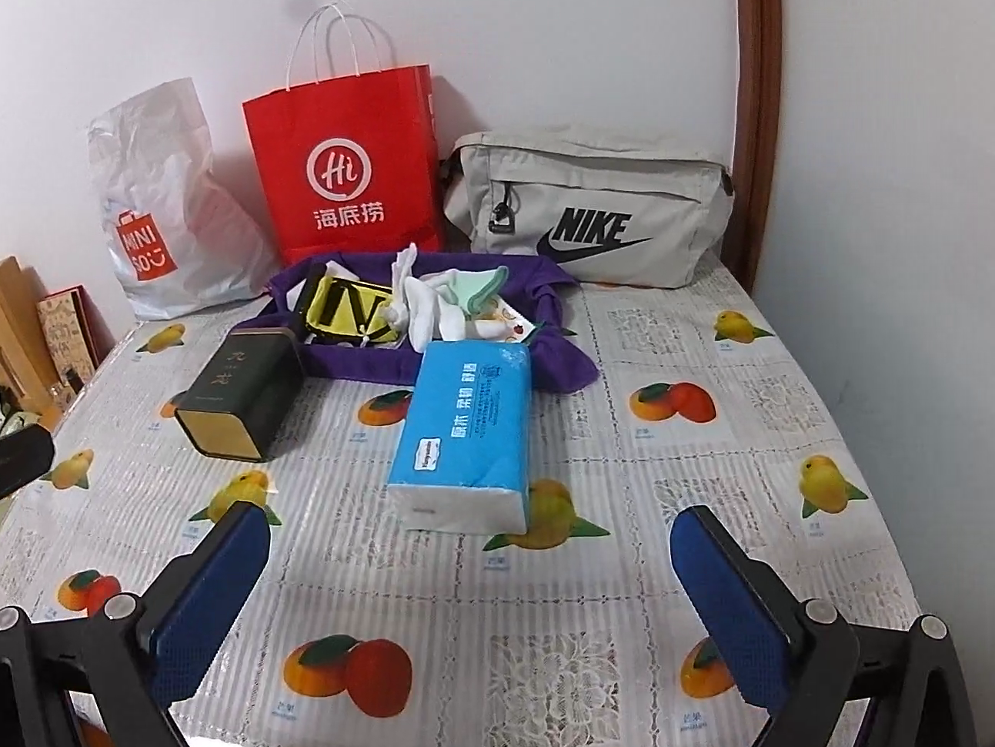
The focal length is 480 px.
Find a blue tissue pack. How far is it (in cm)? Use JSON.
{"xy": [459, 473], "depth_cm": 29.8}
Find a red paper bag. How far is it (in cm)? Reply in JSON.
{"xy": [343, 147], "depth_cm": 53.0}
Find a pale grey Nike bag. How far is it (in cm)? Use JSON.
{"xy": [621, 209], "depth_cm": 52.5}
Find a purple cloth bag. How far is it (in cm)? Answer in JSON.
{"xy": [535, 279], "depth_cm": 54.1}
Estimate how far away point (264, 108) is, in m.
0.492
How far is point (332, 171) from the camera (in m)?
0.550
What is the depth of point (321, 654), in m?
0.254
